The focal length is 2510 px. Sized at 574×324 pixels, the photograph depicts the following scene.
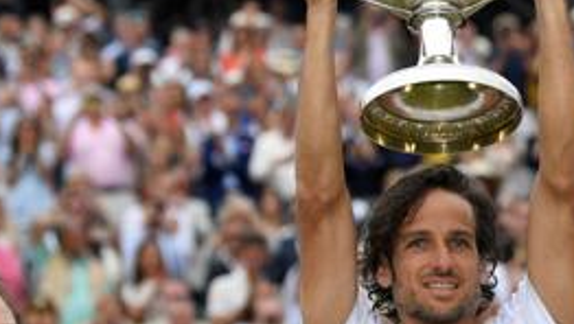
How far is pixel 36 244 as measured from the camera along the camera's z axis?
1376 centimetres

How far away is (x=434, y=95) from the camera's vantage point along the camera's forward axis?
5403 mm

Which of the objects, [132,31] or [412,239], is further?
[132,31]

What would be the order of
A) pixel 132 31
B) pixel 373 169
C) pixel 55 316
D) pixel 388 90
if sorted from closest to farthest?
pixel 388 90 → pixel 55 316 → pixel 373 169 → pixel 132 31

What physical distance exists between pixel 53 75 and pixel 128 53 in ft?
2.93

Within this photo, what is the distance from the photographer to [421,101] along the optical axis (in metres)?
5.42

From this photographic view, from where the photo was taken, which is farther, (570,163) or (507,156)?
(507,156)

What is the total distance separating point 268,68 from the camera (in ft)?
55.3

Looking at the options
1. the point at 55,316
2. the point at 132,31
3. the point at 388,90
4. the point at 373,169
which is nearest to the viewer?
the point at 388,90

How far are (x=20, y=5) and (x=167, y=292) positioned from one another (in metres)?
9.11

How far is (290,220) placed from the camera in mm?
14386

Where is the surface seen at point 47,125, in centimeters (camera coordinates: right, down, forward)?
(-146, -22, 1543)

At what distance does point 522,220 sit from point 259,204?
2015 mm

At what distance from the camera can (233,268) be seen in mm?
13559

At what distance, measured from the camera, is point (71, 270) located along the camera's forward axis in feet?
44.0

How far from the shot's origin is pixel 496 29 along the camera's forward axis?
18.3 meters

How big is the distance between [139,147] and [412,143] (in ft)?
31.7

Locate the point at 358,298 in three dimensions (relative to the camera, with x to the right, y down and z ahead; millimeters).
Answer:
(156, 300, 5521)

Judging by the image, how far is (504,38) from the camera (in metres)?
17.7

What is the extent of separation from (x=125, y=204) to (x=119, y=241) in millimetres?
681

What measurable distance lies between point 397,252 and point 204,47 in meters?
11.9

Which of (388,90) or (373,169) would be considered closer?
(388,90)

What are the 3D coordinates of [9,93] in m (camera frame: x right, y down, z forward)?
(-1.73, -0.43, 15.89)
